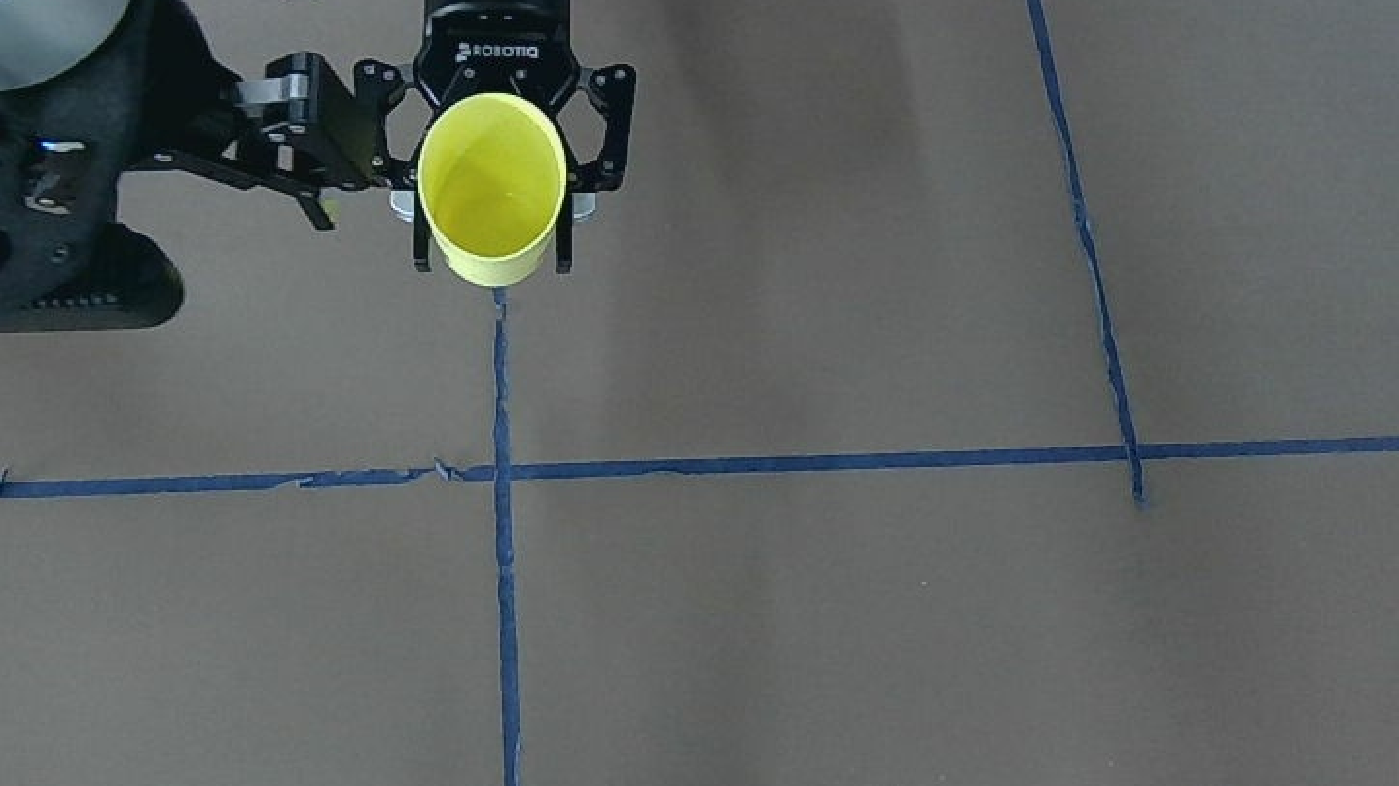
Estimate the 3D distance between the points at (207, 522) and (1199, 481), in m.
0.619
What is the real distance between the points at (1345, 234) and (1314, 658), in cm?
30.1
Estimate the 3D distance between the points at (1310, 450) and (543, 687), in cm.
51.3
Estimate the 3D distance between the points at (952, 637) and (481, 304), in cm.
36.0
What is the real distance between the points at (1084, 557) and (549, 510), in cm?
33.2
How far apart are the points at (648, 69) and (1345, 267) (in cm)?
49.8
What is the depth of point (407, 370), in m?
0.857
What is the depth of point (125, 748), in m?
0.759
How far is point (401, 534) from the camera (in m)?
0.816
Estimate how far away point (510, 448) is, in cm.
84.3
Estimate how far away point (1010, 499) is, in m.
0.843
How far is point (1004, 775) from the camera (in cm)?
77.5
